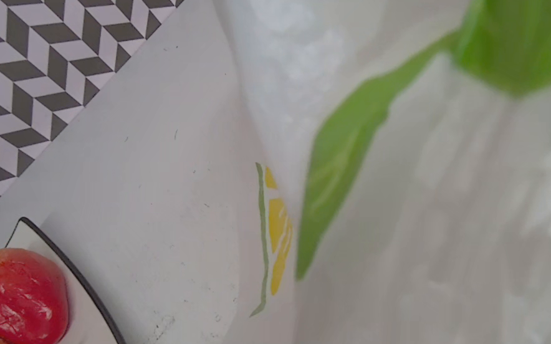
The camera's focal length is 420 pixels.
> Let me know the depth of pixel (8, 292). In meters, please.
0.313
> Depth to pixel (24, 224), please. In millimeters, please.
390
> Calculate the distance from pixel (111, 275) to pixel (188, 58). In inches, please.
8.4
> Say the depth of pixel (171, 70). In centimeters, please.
46.1
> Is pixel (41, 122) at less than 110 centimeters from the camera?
yes
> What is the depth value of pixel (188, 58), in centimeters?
45.7
